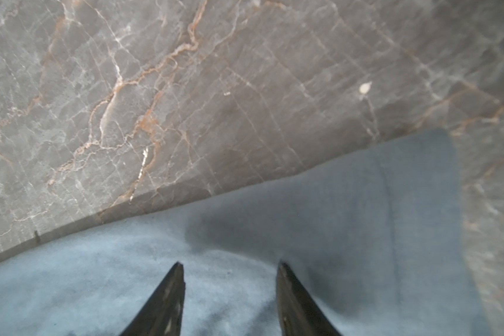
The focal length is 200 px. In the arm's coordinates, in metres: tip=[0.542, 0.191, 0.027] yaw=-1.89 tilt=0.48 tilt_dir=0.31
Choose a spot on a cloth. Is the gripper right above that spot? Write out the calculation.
Cloth: pixel (359, 221)
Where the gripper would land: (235, 258)
Error right in the image ≈ 0.056 m
Error up in the image ≈ 0.026 m
Image right, in the arm's axes = (cos(yaw), sin(yaw)) = (cos(-1.89), sin(-1.89)) = (-0.314, -0.949)
Image up, in the arm's axes = (-sin(yaw), cos(yaw)) = (0.949, -0.314)
Move = error right × image right + error up × image up = 0.056 × (-0.314, -0.949) + 0.026 × (0.949, -0.314) = (0.007, -0.061) m
Target = tip + move = (0.542, 0.191) + (0.007, -0.061) = (0.549, 0.130) m
Length of the move = √(0.007² + (-0.061)²) = 0.061 m
Lined up (within 0.02 m)? 0.061 ≥ 0.02, so no
